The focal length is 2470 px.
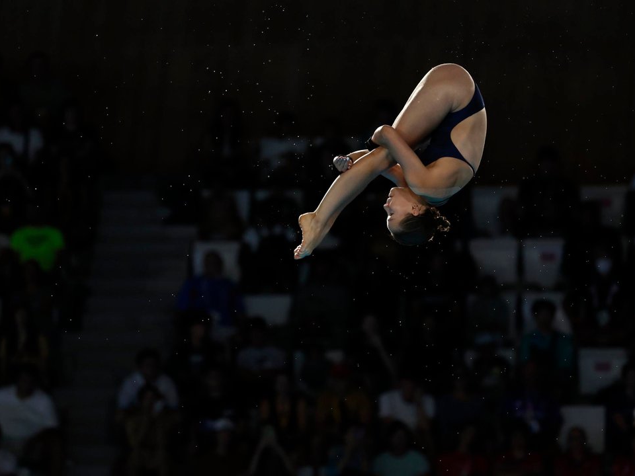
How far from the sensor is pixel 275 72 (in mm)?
24767

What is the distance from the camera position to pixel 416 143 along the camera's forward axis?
12554mm

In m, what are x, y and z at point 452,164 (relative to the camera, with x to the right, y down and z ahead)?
(0.66, -0.36, 12.15)

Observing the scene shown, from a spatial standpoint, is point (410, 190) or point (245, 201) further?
point (245, 201)

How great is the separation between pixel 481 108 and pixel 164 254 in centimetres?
1004

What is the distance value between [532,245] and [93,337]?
385cm

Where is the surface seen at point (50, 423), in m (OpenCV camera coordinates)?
(-2.05, 1.43, 19.01)

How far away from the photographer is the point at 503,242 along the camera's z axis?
21.0 meters

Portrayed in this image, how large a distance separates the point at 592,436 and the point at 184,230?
5439 millimetres

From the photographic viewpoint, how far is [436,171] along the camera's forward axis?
11905 mm

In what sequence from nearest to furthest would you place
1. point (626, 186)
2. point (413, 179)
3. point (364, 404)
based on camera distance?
1. point (413, 179)
2. point (364, 404)
3. point (626, 186)

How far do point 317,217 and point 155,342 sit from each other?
361 inches

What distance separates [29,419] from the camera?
18959 mm

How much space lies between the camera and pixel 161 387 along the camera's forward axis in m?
19.3

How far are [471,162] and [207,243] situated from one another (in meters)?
9.06

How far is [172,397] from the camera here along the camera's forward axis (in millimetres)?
19222

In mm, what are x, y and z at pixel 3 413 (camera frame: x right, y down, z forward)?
(-2414, 1350, 18990)

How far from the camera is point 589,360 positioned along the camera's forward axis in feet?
64.8

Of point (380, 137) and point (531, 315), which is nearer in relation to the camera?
point (380, 137)

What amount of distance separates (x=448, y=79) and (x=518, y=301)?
7.99m

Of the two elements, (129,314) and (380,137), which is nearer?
(380,137)

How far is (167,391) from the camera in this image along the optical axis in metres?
19.3

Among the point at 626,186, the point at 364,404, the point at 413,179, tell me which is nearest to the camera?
the point at 413,179
